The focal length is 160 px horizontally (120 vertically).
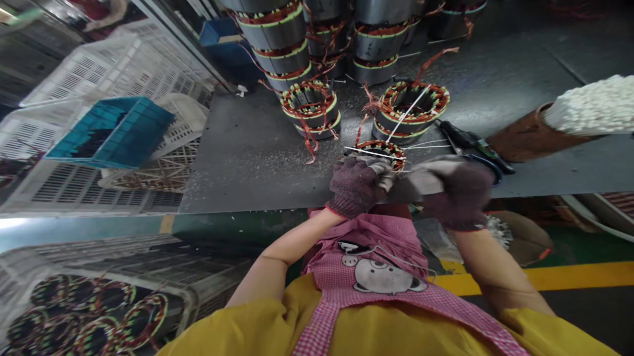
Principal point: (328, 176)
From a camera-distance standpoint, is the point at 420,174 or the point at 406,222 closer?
the point at 420,174

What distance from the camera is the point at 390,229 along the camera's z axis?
1.572 ft

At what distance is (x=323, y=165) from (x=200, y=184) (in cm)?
32.8

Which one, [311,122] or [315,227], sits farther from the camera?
[311,122]

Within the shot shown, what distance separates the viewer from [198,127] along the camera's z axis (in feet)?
1.702

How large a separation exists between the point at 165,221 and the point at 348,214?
1.857 metres

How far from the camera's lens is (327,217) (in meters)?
0.278

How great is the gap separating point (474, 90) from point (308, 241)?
2.065 ft

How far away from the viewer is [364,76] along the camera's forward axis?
44.3cm

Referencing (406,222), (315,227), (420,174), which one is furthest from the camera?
(406,222)

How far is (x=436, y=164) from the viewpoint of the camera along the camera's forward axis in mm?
192

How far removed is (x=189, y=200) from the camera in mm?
393

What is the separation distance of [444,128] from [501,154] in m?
0.131

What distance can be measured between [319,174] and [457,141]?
0.326 m

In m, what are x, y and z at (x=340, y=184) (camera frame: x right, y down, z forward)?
(0.020, 0.017, 0.264)

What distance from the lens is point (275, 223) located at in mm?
1074

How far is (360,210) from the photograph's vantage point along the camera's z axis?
0.254 m

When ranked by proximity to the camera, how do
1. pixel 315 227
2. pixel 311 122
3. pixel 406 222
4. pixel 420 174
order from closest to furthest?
pixel 420 174
pixel 315 227
pixel 311 122
pixel 406 222

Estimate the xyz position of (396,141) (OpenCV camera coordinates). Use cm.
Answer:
(15.6, -10.9, 36.0)

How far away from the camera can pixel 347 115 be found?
429 millimetres

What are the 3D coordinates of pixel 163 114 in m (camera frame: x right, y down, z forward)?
(-0.539, -0.271, 0.505)

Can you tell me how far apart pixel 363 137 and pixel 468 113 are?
0.261m
